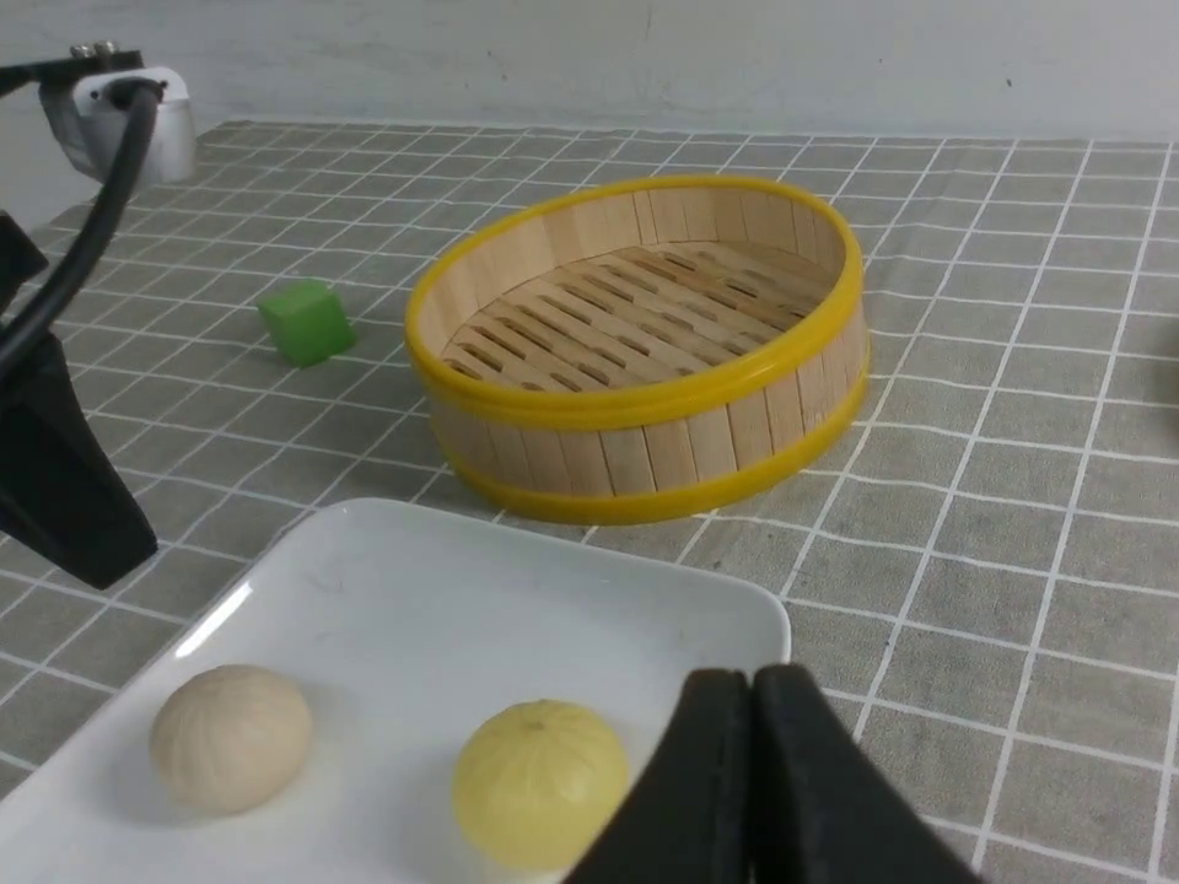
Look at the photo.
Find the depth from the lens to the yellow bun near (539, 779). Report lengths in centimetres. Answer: 33.6cm
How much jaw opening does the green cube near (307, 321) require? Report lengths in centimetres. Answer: 4.4cm
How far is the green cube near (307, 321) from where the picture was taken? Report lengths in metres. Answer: 0.631m
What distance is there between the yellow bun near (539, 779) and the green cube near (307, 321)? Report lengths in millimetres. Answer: 385mm
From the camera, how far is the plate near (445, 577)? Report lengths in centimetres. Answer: 47.0cm
